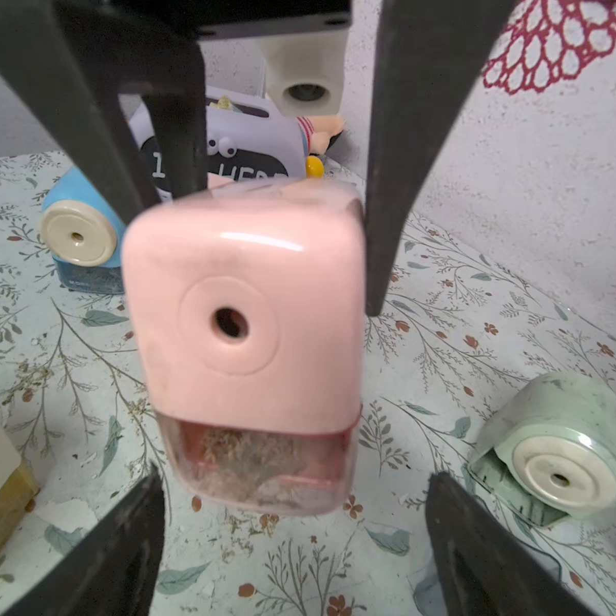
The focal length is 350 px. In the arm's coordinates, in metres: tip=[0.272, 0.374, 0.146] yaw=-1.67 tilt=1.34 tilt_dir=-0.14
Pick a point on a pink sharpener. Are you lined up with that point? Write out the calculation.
Pink sharpener: at (245, 260)
Going straight down, the gripper lands at: (299, 498)
Offset right in the image: about -0.022 m
Offset up in the image: about 0.017 m
Image right, in the arm's axes = (cos(yaw), sin(yaw)) = (cos(-1.67), sin(-1.67)) = (-0.099, -0.995)
Image up, in the arm's axes = (-sin(yaw), cos(yaw)) = (0.995, -0.099)
Move = offset right * image right + offset up * image up = -0.022 * (-0.099, -0.995) + 0.017 * (0.995, -0.099) = (0.019, 0.020) m
New position = tip + move = (0.272, 0.374) + (0.019, 0.020) = (0.291, 0.394) m
Length of the move = sqrt(0.019^2 + 0.020^2) = 0.028 m
Lined up (within 0.02 m)? 0.028 >= 0.02, so no
